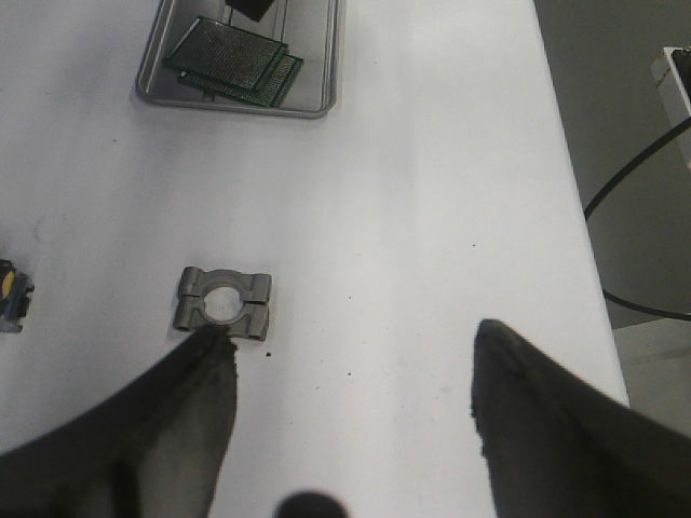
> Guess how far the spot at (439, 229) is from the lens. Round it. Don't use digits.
Thirty-six centimetres
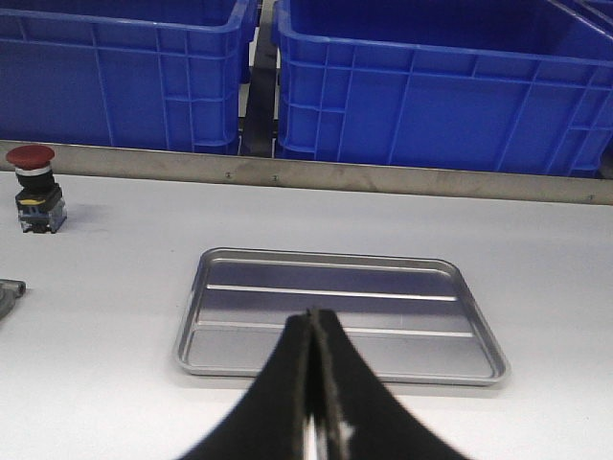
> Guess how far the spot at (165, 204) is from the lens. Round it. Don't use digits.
Fifty-two centimetres
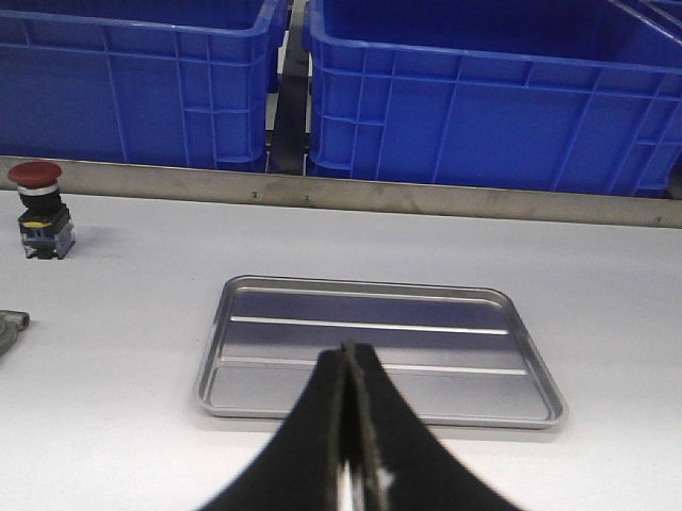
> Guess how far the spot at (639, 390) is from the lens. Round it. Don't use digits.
Thirty-eight centimetres
